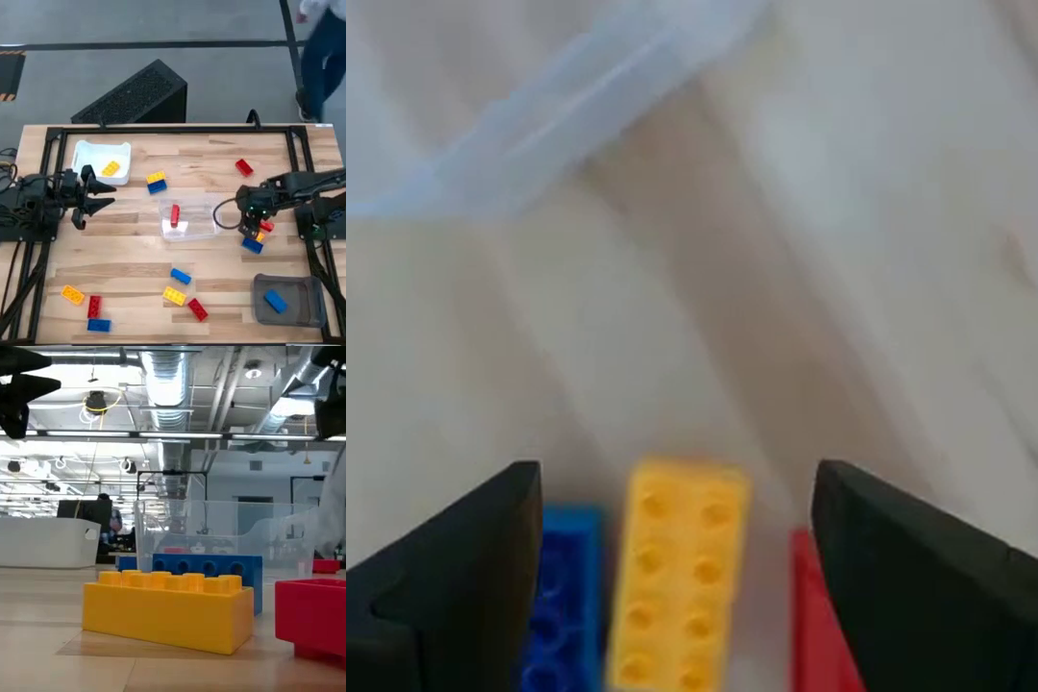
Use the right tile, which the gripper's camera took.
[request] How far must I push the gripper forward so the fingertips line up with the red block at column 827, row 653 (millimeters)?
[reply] 52 millimeters from the fingertips.
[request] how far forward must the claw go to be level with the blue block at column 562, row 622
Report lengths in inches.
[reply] The blue block at column 562, row 622: 2.1 inches.
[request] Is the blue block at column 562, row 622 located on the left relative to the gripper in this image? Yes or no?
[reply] Yes.
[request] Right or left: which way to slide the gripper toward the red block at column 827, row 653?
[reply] Right, that's it.
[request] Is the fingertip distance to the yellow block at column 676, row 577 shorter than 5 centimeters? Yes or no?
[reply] No.
